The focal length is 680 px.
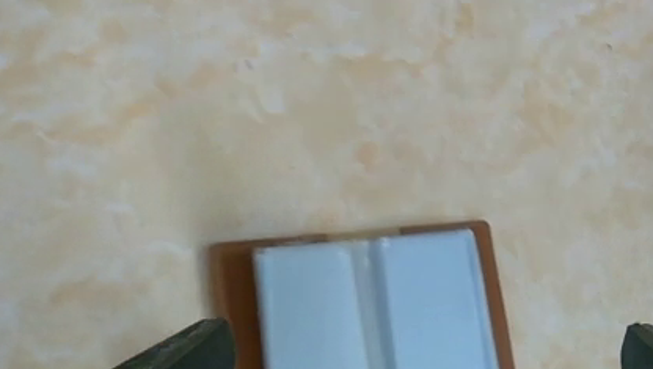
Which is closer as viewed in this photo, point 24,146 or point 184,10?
point 24,146

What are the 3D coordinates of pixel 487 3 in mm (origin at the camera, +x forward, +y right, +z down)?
(415, 99, -109)

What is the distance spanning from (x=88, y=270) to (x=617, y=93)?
1.126ft

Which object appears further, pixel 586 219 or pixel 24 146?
pixel 586 219

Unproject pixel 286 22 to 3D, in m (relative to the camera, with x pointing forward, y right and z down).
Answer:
(0.362, -0.019, -0.081)

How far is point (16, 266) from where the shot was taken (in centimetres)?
29.1

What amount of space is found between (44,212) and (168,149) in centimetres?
5.8

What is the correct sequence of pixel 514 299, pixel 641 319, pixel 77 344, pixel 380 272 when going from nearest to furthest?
1. pixel 77 344
2. pixel 380 272
3. pixel 514 299
4. pixel 641 319

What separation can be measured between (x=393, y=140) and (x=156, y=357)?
0.263 metres

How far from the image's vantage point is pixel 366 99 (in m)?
0.369

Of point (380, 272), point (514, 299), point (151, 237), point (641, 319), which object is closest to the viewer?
point (151, 237)

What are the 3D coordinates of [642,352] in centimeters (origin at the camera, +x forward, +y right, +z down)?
(12.4, 6.2, 3.3)

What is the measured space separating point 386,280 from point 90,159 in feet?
0.479

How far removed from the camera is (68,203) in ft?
0.998

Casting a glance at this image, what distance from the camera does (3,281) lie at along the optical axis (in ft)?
0.946

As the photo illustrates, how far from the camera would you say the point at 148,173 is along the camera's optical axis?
319 millimetres

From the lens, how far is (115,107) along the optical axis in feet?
1.052

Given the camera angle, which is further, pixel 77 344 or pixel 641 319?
pixel 641 319

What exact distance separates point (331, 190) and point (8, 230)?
0.471 ft

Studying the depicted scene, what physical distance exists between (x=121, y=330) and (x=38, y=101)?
0.103 meters

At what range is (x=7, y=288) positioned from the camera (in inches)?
11.35

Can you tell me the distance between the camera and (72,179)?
1.008 ft

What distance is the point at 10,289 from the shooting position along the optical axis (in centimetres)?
28.8
